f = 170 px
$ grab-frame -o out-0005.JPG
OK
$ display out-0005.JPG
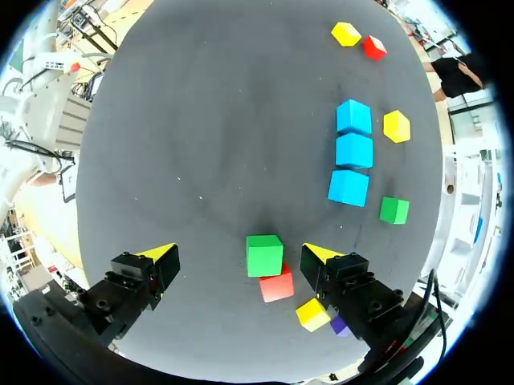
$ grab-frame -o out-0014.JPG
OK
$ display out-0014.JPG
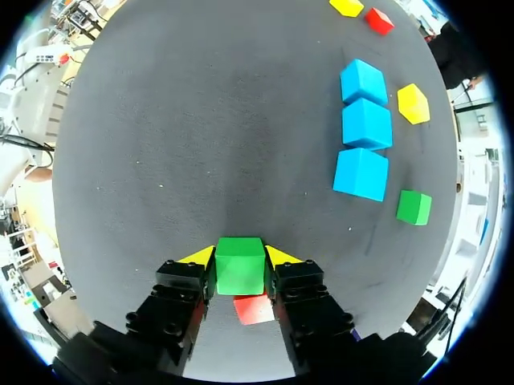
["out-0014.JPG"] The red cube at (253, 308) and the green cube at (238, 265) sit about 4.1 cm from each other.
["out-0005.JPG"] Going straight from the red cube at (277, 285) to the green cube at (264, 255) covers 3.7 cm.
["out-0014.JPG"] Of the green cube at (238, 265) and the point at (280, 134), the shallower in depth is the green cube at (238, 265).
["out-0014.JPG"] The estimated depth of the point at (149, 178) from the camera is 11.6 cm.
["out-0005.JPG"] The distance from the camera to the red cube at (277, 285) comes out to 13.4 cm.
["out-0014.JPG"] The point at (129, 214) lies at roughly 11.8 cm from the camera.
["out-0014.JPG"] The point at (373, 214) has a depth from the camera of 12.0 cm.
